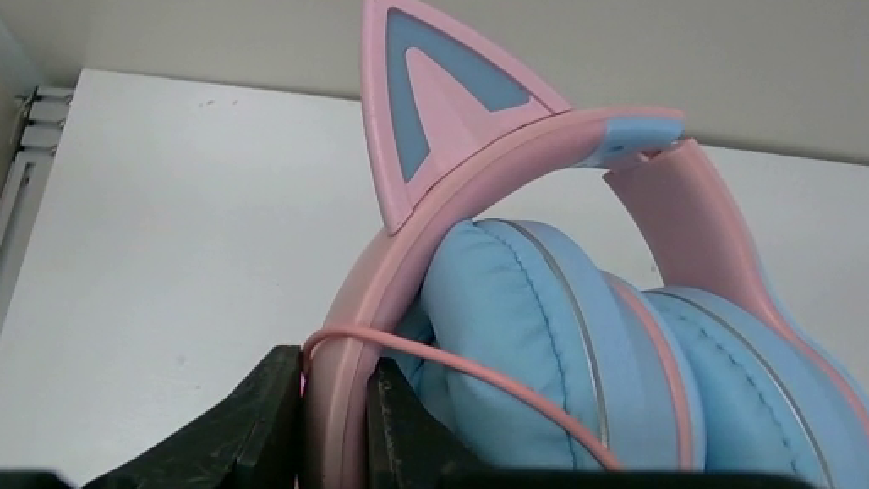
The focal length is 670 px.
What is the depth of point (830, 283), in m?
0.628
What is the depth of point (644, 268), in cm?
62.0
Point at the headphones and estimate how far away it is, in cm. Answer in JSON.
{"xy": [557, 366], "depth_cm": 10.9}
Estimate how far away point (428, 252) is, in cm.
12.7
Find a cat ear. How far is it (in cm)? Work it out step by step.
Location: (445, 92)
Edge pixels: (365, 7), (469, 155)
Size in the image = √((469 − 365)² + (155 − 7)²) = 181 px
Actual size ≈ 3.6 cm
Distance from the camera = focal length × actual size ÷ size in the image = 670 × 3.6 ÷ 181 = 13.3 cm
